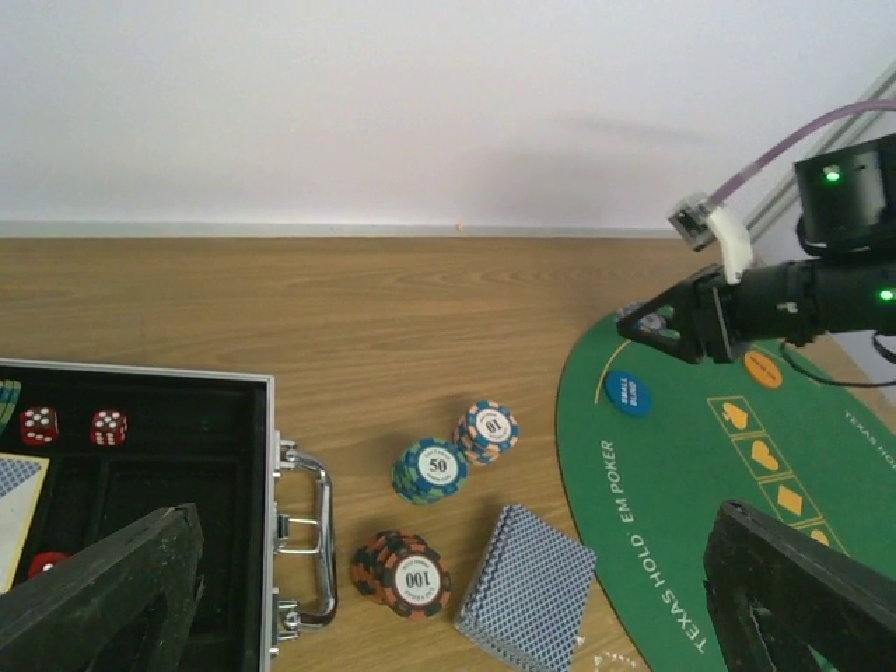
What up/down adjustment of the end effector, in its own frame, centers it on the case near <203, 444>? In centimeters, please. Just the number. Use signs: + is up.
-13.4
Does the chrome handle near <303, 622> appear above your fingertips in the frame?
No.
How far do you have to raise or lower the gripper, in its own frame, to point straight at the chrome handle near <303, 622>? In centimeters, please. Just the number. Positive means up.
-18.8
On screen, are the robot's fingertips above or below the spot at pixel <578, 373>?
Below.
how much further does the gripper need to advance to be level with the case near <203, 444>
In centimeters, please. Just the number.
21.1
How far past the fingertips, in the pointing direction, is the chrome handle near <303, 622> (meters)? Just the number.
0.127
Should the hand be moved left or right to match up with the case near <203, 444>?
left
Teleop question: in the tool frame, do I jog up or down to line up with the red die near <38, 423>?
down
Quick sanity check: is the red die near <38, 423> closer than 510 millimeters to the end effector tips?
Yes.
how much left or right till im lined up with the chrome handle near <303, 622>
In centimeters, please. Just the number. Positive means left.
7.7
